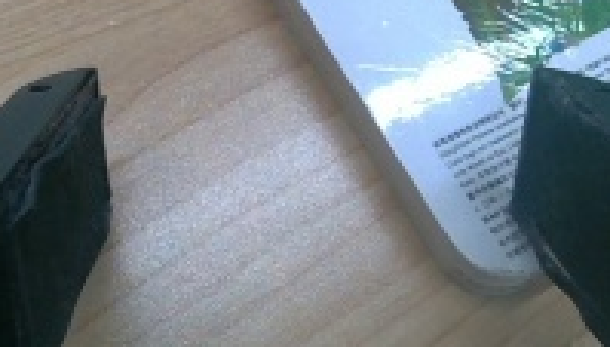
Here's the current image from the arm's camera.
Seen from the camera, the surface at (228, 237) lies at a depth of 11 cm.
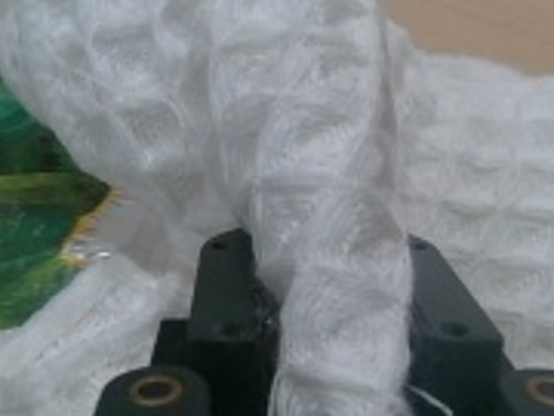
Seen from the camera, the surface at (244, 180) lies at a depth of 9 cm.
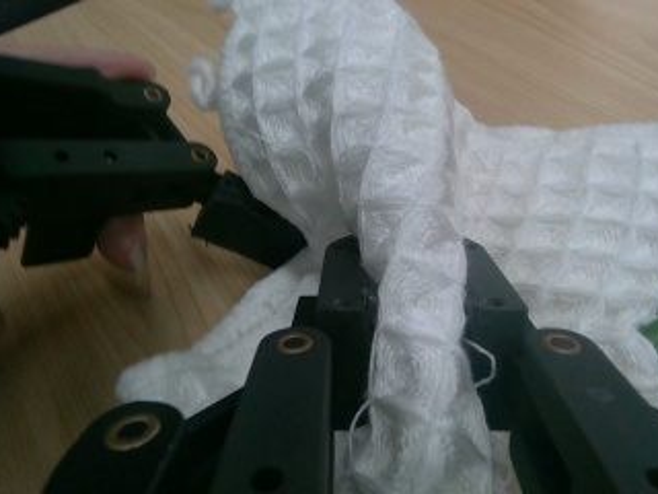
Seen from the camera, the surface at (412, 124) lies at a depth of 9 cm.
